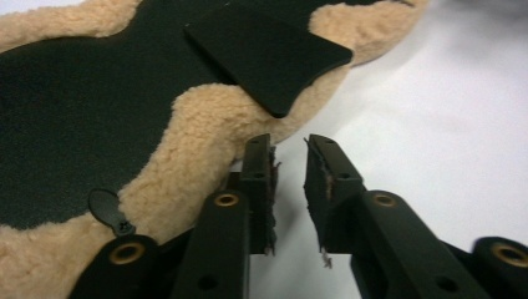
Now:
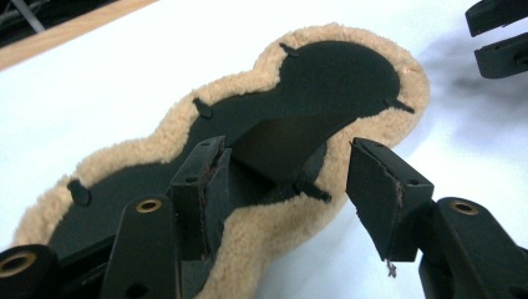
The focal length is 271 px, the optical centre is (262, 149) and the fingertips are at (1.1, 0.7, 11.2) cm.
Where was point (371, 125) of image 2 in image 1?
[364, 12]
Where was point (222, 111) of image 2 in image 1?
out of view
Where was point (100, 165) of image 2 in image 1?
[6, 30]
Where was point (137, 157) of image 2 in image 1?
[62, 26]
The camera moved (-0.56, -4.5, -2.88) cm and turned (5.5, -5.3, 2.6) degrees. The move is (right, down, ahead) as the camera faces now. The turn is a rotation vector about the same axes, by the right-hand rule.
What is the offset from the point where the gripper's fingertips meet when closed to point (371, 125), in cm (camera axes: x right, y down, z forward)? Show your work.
Match in image 1: (364, 12)
Lens distortion: small
Without the rotation = (364, 12) rotated by (-5.5, 5.3, -2.6) degrees = (383, 34)
Shift in y = 34 - 125 = -91 px
Pixels from centre = 34 - 149 = -115 px
Depth = (focal length * move down - pixels from centre * move ahead) / shift = (271 * (-4.5) - (-115) * (-2.88)) / (-91) = (-1219.5 - 331.2) / (-91) = -1550.7 / (-91) = 17.0 cm
Right of the camera = (x - centre x) * depth / focal length = (371 - 262) * 17.0 / 271 = 6.8 cm
Down from the camera = (y - centre y) * depth / focal length = (125 - 149) * 17.0 / 271 = -1.5 cm
From the fingertips = (right, down, depth) - fingertips = (6.8, -1.5, 17.0) - (1.1, 0.7, 11.2) = (5.7, -2.2, 5.8) cm
Between the fingers? no
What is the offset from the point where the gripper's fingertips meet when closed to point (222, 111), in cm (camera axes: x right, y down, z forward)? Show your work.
Match in image 1: out of view, so can't triangulate
Depth ~ 18.7 cm
Right of the camera = (x - centre x) * depth / focal length = (222 - 262) * 18.7 / 271 = -2.8 cm
Down from the camera = (y - centre y) * depth / focal length = (111 - 149) * 18.7 / 271 = -2.6 cm
From the fingertips = (right, down, depth) - fingertips = (-2.8, -2.6, 18.7) - (1.1, 0.7, 11.2) = (-3.9, -3.3, 7.5) cm
Between the fingers? no
